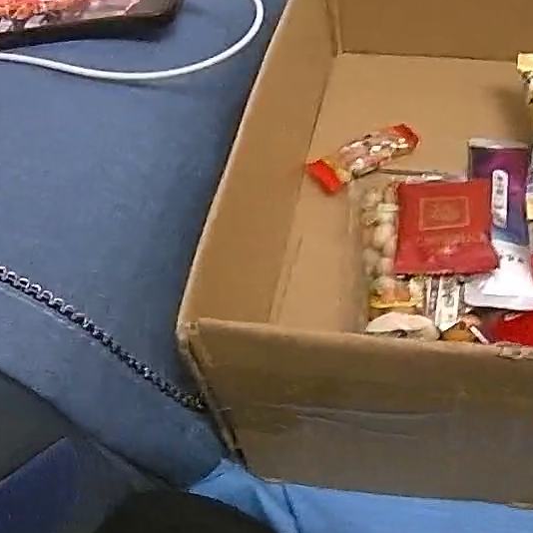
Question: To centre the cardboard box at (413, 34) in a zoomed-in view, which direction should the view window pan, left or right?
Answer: Right.

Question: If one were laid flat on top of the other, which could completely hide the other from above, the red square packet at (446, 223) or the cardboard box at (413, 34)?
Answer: The cardboard box.

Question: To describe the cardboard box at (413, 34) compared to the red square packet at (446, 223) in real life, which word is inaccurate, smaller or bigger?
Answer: Smaller.

